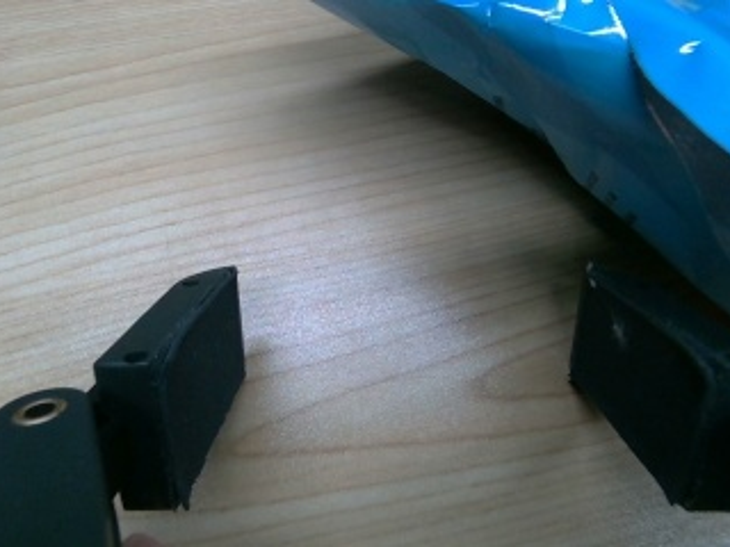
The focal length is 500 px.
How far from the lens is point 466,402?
0.102 metres

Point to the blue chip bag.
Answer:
[676, 126]

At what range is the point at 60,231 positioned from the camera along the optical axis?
0.120 m

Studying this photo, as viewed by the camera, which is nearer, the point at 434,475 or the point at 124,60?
the point at 434,475

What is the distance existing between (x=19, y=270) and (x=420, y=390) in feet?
0.319

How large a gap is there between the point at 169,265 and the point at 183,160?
0.033m

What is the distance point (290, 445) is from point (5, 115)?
0.125 metres

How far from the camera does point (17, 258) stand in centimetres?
11.7

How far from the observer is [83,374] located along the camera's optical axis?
0.339ft

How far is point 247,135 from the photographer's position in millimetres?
136

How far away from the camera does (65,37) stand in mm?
156

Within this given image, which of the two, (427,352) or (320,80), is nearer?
(427,352)

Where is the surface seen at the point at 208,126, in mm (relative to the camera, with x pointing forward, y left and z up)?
(138, 44, 41)

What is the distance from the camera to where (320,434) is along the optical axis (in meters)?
0.099

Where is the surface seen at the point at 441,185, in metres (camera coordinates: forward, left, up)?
(0.129, -0.020, 0.023)

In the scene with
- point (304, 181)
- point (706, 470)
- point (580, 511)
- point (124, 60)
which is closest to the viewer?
point (706, 470)

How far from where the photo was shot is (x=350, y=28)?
160mm

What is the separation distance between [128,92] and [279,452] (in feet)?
0.372
